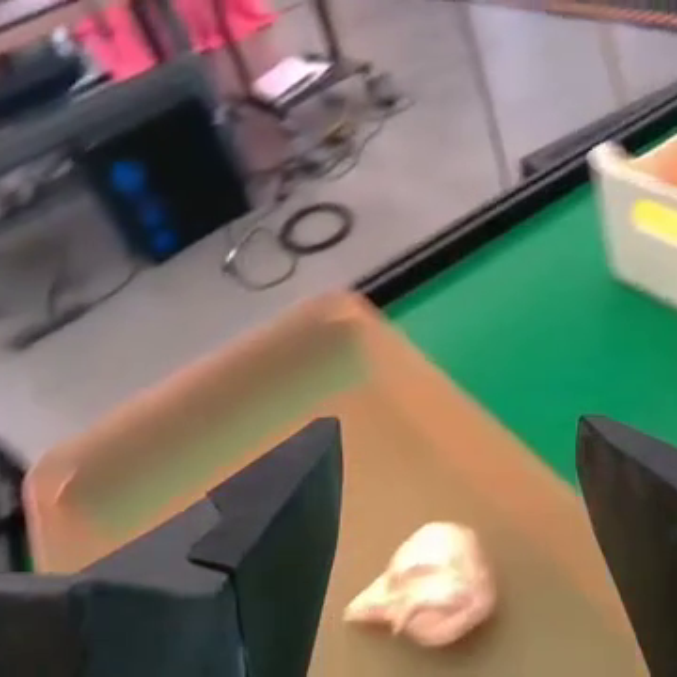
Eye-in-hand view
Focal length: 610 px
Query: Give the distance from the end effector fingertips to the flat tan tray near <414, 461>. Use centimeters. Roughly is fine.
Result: 22 centimetres
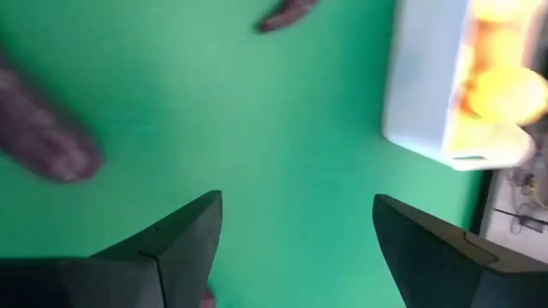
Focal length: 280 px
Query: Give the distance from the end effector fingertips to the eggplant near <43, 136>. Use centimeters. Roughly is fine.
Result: 16 centimetres
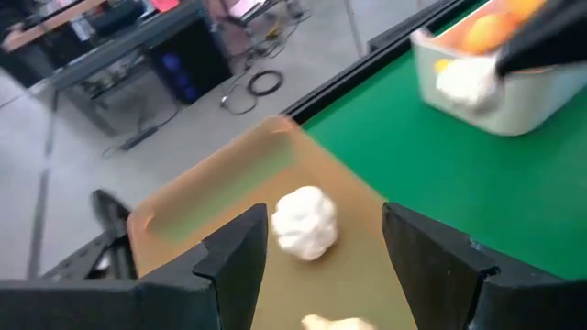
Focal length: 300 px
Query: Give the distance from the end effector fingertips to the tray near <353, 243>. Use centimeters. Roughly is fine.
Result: 18 centimetres
